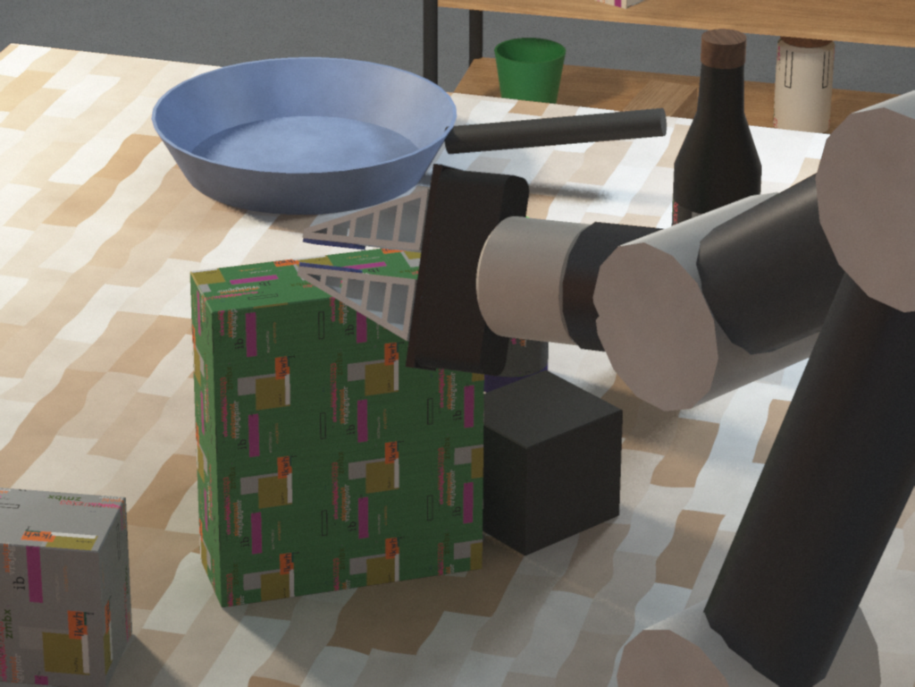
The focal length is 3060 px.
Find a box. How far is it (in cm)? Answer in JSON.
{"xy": [325, 439], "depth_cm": 179.2}
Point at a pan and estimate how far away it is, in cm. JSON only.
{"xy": [339, 132], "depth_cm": 247.1}
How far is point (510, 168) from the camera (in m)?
2.418
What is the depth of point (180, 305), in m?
2.192
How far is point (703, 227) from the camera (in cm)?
144.7
